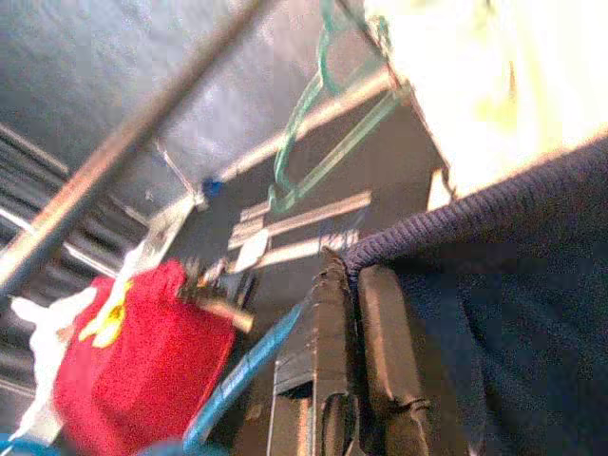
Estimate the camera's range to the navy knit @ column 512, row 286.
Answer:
I'd estimate 102 mm.
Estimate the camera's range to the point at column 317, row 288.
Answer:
I'd estimate 79 mm.
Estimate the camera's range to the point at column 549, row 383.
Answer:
I'd estimate 97 mm.
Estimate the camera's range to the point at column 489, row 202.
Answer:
I'd estimate 72 mm.
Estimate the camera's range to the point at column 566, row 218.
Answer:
I'd estimate 77 mm.
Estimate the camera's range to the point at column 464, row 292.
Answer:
I'd estimate 102 mm.
